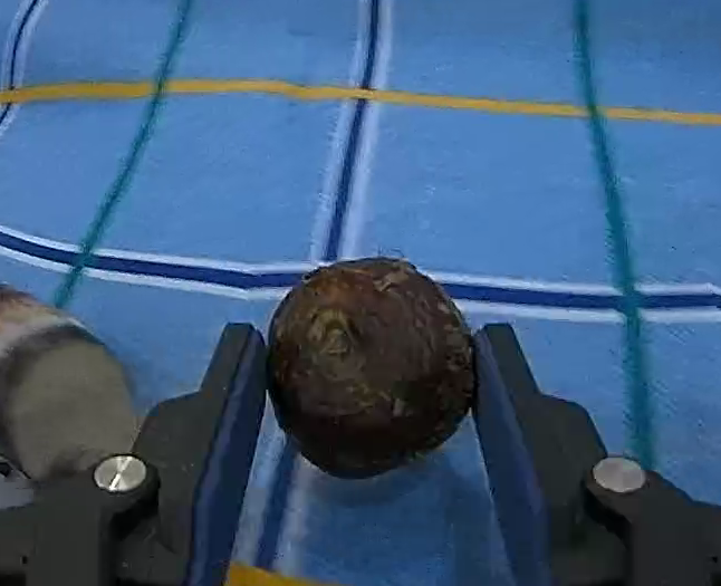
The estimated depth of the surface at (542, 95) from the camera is 21.7 centimeters.
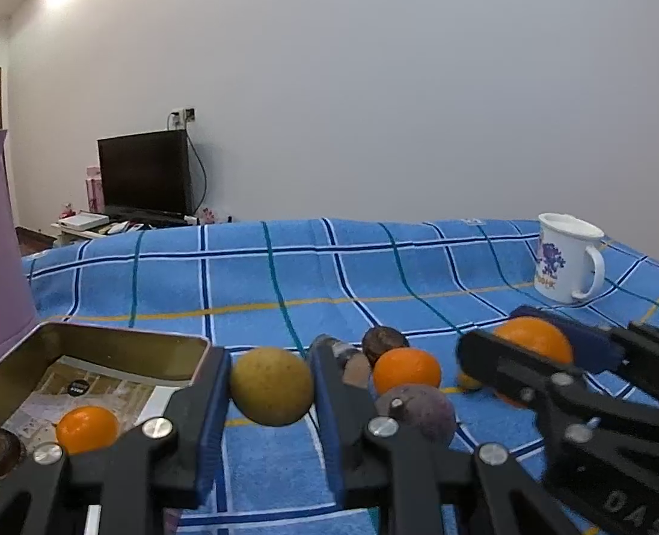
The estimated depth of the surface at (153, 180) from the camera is 174.6 centimeters.
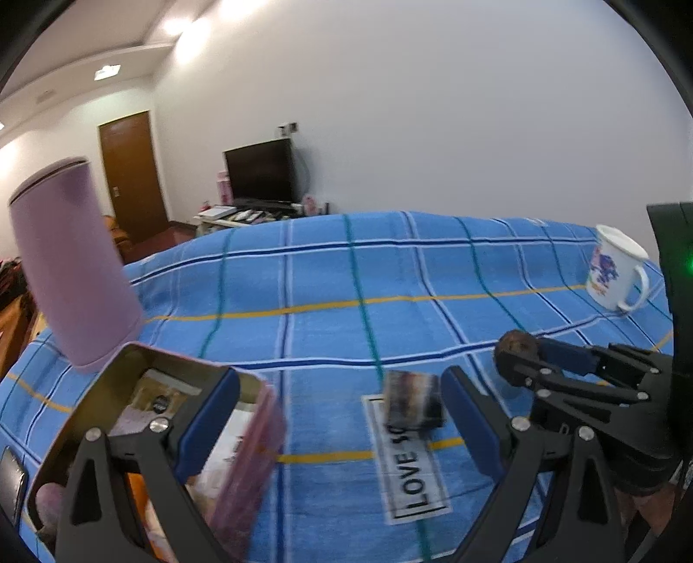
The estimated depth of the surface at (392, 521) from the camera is 10.4 centimeters.
